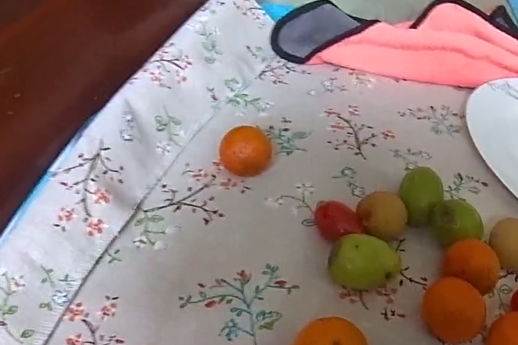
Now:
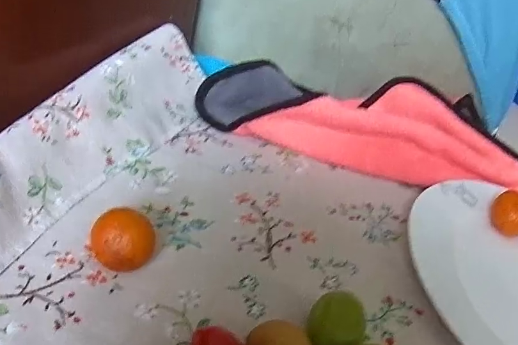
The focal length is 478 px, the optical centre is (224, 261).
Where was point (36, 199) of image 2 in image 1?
[163, 133]
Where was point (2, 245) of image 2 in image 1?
[145, 170]
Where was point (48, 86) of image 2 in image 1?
[151, 45]
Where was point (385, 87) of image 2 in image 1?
[429, 9]
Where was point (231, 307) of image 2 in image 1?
[339, 190]
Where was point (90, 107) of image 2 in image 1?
[191, 57]
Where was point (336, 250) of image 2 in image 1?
[411, 142]
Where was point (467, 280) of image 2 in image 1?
out of view
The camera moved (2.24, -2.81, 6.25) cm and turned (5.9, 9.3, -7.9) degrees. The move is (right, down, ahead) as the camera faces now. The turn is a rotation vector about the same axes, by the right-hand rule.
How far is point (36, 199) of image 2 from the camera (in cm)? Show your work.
Same point in image 1: (163, 133)
Lens distortion: too large to triangulate
Depth by eye ≈ 24.6 cm
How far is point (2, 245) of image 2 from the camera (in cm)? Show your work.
Same point in image 1: (145, 170)
Lens distortion: too large to triangulate
Depth by eye ≈ 22.2 cm
